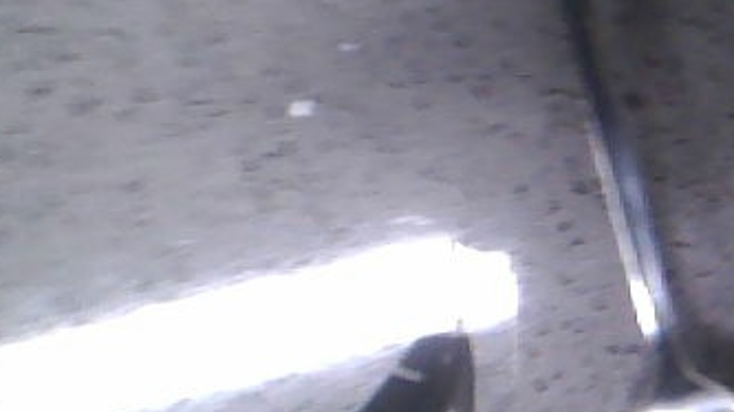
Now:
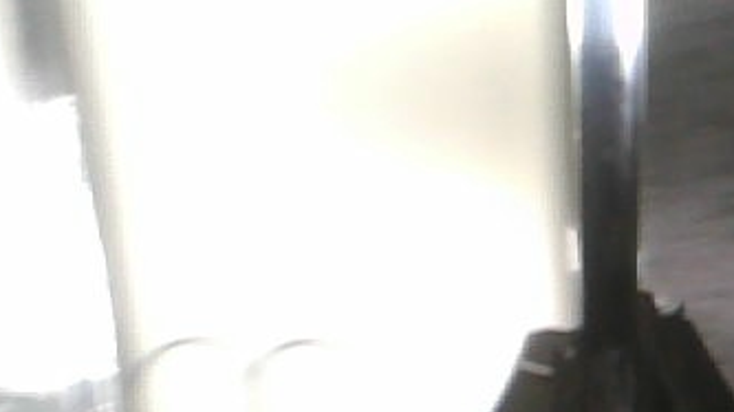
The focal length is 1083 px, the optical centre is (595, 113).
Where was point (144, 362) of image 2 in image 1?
out of view
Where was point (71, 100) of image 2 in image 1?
out of view
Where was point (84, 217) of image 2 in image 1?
out of view
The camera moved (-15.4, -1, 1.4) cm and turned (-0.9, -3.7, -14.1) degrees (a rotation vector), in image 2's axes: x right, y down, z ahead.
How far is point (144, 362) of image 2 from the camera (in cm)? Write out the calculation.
Match in image 1: out of view, so can't triangulate
Estimated depth ≈ 21.0 cm
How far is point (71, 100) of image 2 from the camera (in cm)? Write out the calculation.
Match in image 1: out of view, so can't triangulate
Estimated depth ≈ 20.4 cm
